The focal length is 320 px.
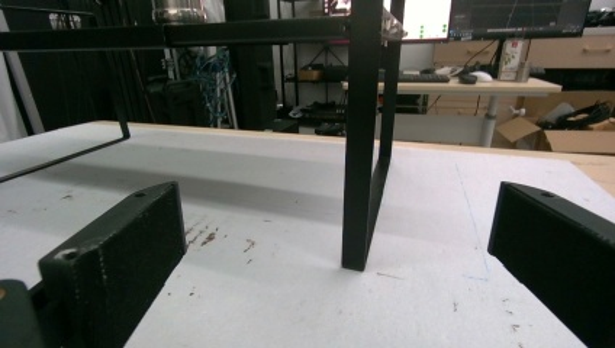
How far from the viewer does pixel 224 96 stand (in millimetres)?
2395

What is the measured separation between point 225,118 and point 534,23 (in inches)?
77.55

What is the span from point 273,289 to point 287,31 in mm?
146

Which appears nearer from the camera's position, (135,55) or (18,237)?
(18,237)

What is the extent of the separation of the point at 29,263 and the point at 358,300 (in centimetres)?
22.5

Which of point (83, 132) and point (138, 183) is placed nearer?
point (138, 183)

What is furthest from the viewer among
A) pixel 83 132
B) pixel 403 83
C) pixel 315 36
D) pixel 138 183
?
pixel 403 83

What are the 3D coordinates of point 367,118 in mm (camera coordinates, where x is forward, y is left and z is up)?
(160, -31, 28)

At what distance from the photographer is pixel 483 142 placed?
1.599 m

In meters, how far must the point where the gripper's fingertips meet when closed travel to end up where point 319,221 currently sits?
0.149

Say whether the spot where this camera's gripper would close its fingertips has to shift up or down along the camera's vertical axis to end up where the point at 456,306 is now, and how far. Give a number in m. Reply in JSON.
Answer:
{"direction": "down", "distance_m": 0.067}

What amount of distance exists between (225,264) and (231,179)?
0.473 feet

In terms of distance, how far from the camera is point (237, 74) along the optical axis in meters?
2.421

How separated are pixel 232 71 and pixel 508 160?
2344mm

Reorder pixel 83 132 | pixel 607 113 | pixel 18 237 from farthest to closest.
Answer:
pixel 607 113 → pixel 83 132 → pixel 18 237

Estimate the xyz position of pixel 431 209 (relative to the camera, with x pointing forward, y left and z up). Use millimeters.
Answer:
(269, -106, -31)

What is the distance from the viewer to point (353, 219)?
0.605 feet

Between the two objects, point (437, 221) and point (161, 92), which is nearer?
point (437, 221)

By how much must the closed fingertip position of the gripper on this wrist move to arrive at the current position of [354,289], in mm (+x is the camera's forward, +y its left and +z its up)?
(74, -19, -62)

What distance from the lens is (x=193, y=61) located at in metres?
2.424

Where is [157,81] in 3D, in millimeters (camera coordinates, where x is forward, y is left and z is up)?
(2027, 968, 589)

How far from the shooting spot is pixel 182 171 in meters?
0.364

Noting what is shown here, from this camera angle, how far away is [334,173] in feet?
1.140

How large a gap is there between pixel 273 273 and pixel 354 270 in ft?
0.170

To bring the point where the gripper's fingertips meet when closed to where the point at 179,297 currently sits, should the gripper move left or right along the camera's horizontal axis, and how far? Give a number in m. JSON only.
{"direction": "left", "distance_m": 0.084}

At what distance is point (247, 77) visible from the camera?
2.398 m

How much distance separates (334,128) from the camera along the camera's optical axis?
175.2 centimetres
